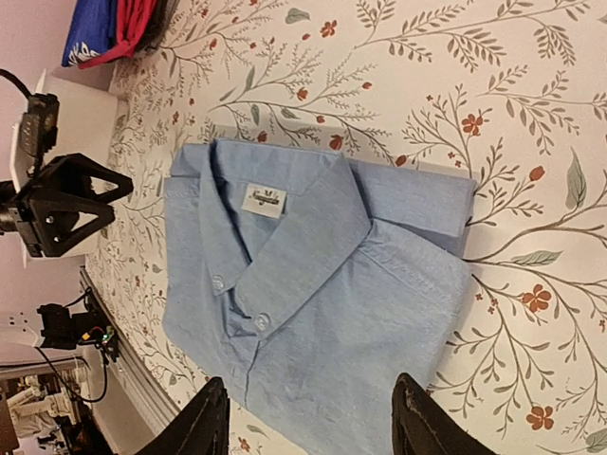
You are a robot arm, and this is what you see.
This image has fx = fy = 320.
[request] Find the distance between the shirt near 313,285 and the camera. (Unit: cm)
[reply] Somewhere near 20.0 cm.
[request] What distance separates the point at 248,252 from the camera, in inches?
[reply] Maybe 9.4 in.
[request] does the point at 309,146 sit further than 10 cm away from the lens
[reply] Yes.
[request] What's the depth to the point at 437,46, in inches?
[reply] Around 6.9 in.
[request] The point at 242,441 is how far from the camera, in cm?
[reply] 29.5 cm from the camera.
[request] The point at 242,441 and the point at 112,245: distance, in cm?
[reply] 41.8 cm or so.
